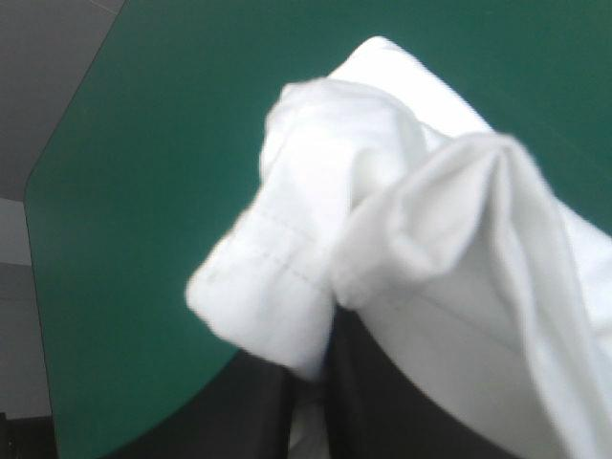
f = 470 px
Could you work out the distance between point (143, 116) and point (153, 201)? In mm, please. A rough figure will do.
94 millimeters
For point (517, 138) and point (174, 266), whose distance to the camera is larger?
point (174, 266)
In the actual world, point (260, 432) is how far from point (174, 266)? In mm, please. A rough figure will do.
305 millimeters
